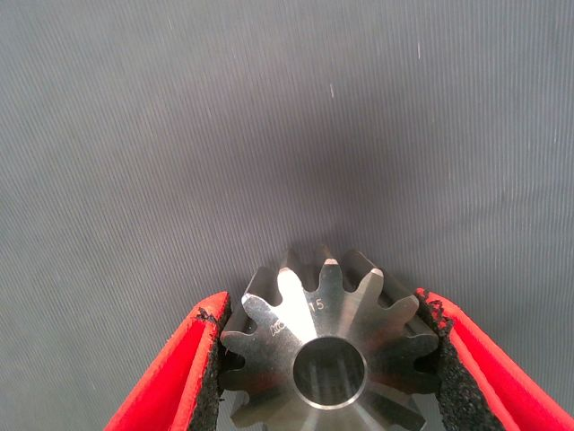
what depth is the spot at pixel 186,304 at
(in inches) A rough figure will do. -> The camera is 5 inches from the spot at pixel 186,304.
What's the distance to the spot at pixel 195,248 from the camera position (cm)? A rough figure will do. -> The spot at pixel 195,248 sits about 11 centimeters away.
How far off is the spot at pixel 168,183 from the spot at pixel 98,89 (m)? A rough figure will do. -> I get 0.03 meters.
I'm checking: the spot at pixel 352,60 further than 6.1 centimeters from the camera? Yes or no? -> Yes.
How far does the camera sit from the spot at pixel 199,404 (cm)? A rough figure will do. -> About 6 centimeters.
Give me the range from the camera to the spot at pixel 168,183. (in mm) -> Estimated at 107 millimeters.
